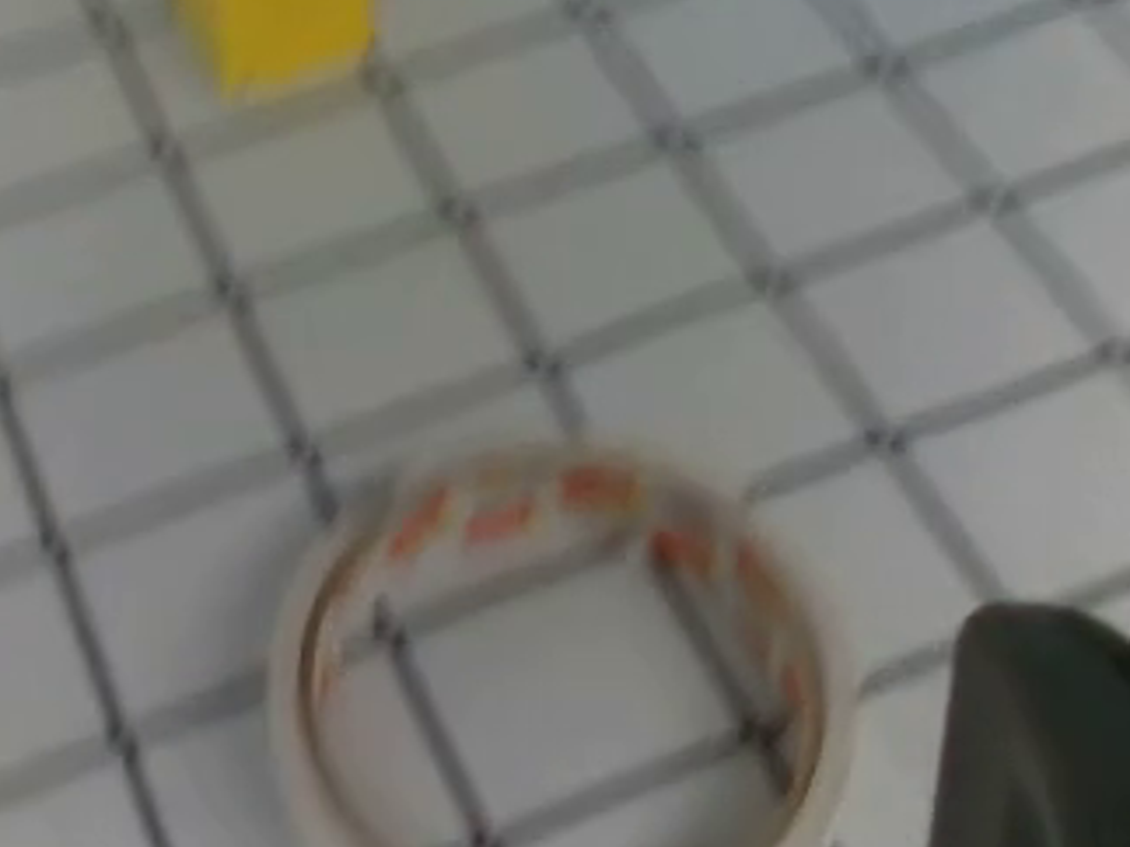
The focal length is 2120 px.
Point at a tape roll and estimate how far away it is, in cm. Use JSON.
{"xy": [495, 512], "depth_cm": 38.8}
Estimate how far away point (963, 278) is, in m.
0.429
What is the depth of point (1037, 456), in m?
0.400
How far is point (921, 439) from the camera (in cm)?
40.4
